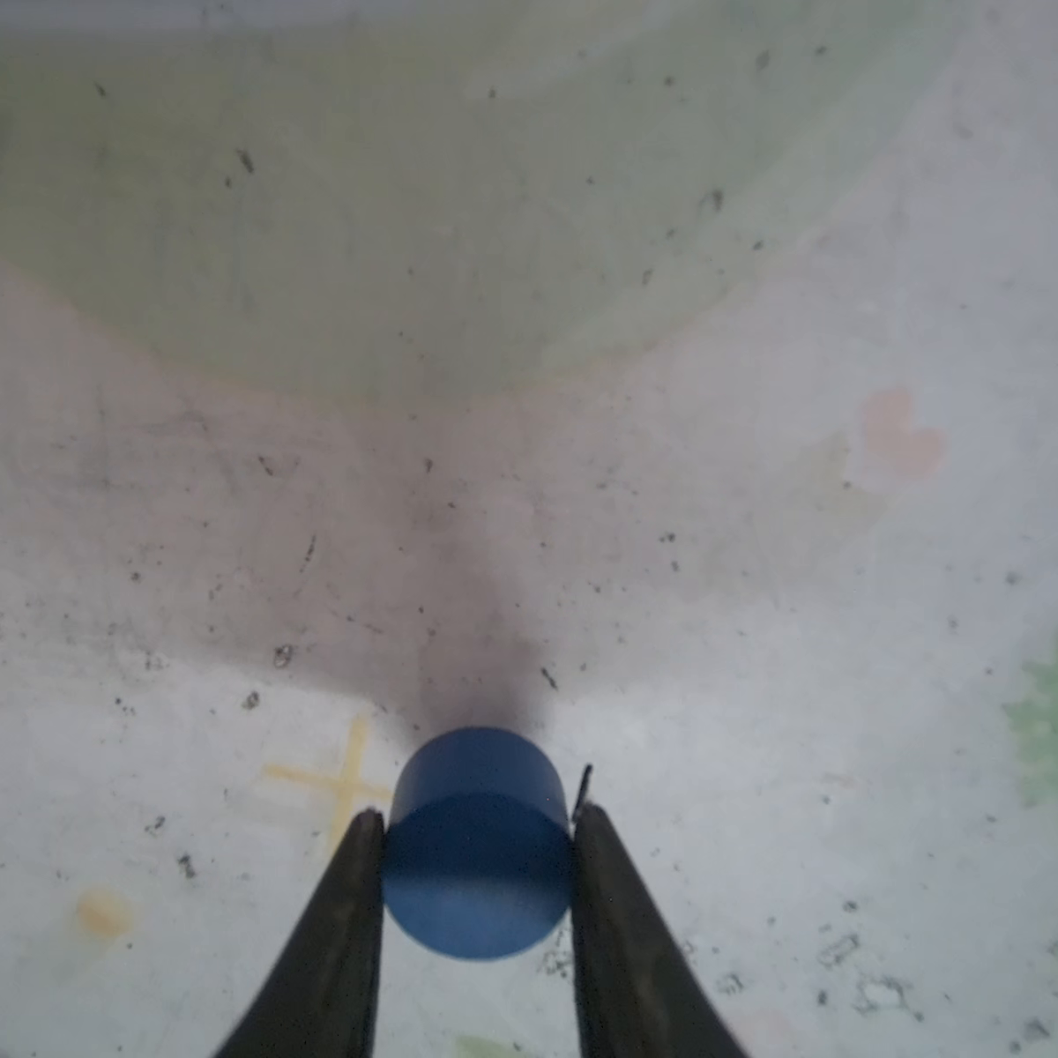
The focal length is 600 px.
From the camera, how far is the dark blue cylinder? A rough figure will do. About 9 centimeters.
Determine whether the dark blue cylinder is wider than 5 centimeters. No.
